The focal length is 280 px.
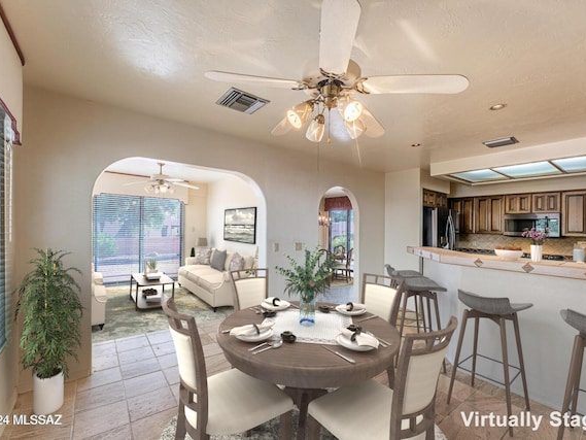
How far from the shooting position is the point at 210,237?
7.87m

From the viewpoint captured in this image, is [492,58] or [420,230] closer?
[492,58]

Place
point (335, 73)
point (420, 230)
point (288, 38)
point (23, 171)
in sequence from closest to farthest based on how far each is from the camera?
point (335, 73), point (288, 38), point (23, 171), point (420, 230)

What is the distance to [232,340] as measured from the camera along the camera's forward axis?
1.67m

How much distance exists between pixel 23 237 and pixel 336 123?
301 cm

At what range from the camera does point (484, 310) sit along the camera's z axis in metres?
2.16

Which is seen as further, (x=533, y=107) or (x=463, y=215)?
(x=463, y=215)

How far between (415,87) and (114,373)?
11.2 feet

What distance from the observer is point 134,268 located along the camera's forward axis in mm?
7011

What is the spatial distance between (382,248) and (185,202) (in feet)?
17.3

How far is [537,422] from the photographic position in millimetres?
2064

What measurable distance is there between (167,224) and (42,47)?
600 cm

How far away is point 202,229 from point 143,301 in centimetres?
339

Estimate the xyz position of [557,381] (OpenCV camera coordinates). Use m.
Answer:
(2.19, 1.34, 2.24)

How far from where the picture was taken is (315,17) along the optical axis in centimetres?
148

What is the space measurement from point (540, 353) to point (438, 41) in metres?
2.65

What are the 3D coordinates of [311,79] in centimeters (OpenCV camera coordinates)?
(10, -75, 150)

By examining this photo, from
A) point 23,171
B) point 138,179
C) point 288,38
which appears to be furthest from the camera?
point 138,179

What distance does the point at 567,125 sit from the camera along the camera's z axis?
2.80 meters

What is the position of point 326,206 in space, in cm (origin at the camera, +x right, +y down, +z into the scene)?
(110, -43, 894)

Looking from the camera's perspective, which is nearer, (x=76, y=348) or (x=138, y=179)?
(x=76, y=348)

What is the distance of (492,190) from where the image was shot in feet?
18.0

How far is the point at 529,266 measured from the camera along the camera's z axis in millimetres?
2325
